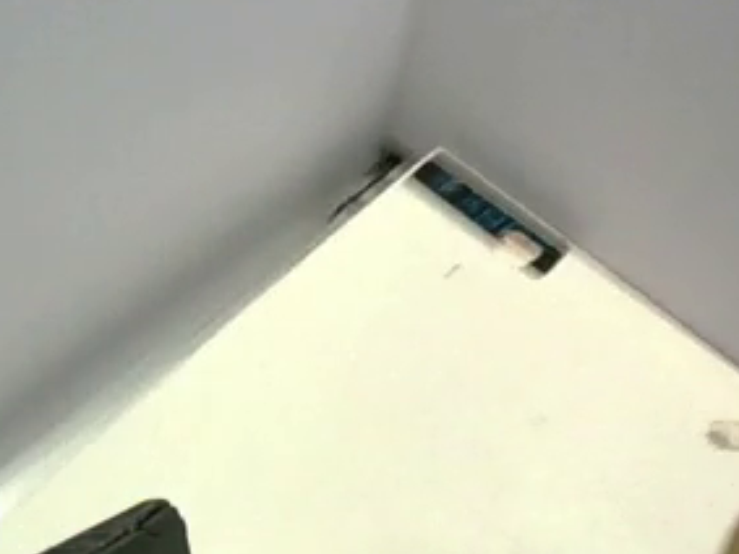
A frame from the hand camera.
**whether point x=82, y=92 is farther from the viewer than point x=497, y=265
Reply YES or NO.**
NO.

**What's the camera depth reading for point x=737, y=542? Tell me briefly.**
Close to 246 millimetres.

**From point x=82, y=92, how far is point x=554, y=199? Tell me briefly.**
Roughly 324 millimetres in a straight line.

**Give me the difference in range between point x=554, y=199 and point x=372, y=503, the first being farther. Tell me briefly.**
By about 134 millimetres.

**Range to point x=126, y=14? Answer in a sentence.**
The camera is 438 millimetres from point x=126, y=14.

